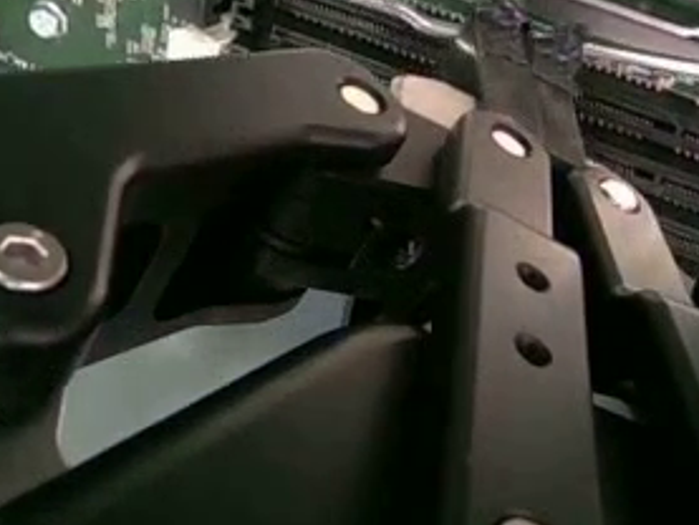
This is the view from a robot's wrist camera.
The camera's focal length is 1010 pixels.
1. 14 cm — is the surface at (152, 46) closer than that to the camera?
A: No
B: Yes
A
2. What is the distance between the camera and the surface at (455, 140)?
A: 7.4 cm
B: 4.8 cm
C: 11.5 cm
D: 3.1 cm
C
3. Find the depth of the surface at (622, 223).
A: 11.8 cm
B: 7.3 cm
A
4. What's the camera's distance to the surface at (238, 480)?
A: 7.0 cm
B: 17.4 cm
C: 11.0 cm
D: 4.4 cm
A
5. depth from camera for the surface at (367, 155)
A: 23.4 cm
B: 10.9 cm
B
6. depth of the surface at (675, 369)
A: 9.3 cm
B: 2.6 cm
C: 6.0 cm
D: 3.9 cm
A
